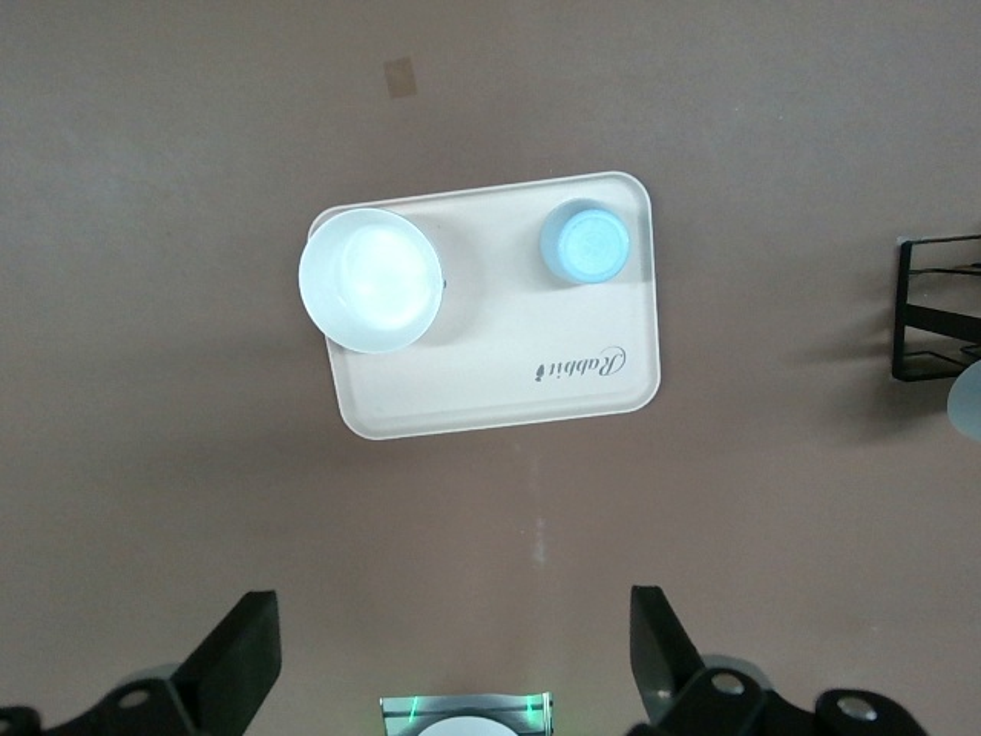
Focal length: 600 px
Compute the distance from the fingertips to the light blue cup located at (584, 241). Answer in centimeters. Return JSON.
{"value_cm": 33.5}
